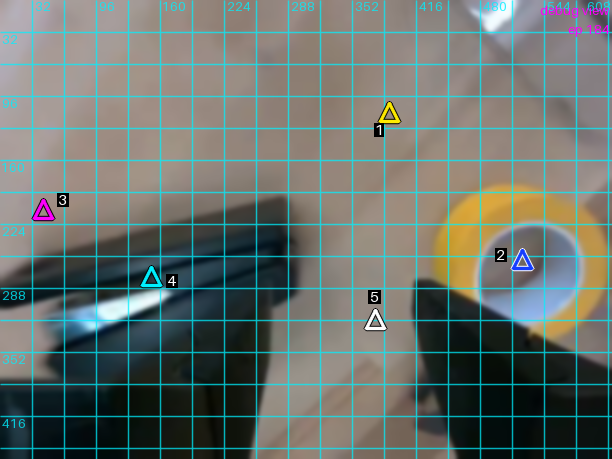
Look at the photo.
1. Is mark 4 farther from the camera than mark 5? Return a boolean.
false
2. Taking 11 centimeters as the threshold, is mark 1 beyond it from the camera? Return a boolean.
true
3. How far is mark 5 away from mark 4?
approximately 10.4 centimeters
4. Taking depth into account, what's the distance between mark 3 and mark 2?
approximately 22.1 centimeters
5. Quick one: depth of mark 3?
approximately 18.7 centimeters
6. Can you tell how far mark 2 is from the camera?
approximately 19.0 centimeters
